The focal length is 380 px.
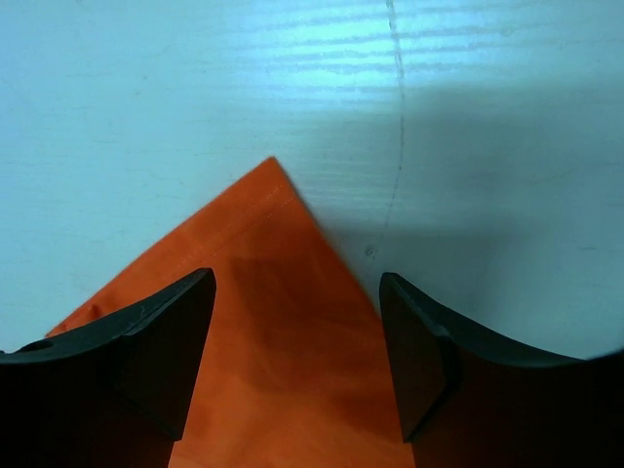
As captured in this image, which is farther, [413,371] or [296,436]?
[296,436]

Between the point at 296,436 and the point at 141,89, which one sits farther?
the point at 296,436

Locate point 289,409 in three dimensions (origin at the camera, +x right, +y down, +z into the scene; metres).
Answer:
(-0.011, 0.083, 0.185)

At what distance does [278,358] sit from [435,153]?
0.112m

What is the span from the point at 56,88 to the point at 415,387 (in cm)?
18.2

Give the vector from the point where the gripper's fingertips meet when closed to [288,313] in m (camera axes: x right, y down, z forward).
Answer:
(-0.004, 0.016, 0.018)

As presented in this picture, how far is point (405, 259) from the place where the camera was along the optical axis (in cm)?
14.6

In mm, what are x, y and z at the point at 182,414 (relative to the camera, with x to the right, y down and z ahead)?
(-41, 56, 120)

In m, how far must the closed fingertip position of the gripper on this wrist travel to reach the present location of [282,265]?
0.014

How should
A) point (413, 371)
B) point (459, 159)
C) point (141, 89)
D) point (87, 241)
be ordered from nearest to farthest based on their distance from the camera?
1. point (413, 371)
2. point (459, 159)
3. point (141, 89)
4. point (87, 241)

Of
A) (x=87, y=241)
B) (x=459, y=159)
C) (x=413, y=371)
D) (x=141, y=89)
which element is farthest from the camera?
(x=87, y=241)

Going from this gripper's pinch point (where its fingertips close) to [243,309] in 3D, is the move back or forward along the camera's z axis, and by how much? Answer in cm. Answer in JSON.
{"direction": "forward", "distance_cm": 2.3}

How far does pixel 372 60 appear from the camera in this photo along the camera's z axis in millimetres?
126

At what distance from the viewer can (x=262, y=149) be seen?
5.77 inches

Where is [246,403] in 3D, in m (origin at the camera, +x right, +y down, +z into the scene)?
(-0.033, 0.082, 0.190)

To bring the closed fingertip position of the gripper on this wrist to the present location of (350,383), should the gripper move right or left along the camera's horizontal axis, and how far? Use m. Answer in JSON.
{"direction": "right", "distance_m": 0.024}

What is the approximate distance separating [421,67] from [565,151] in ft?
0.174

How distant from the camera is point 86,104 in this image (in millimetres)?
160

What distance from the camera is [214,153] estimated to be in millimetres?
152

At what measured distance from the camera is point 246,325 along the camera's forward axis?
0.175 meters

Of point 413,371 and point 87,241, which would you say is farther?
point 87,241

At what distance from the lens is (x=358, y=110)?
133 mm

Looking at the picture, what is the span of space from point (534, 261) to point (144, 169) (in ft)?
0.518

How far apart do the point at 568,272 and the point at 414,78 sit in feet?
0.282

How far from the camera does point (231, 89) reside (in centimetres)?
14.2

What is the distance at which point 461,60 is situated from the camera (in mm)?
120

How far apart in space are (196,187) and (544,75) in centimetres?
13.0
